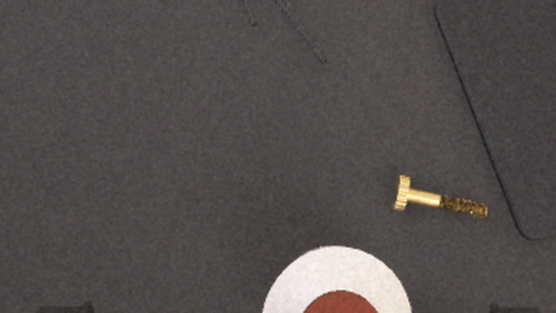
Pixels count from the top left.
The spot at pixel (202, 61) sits 14 inches from the camera.
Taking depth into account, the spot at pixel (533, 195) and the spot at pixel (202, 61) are 8 inches apart.
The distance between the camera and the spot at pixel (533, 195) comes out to 12 inches.
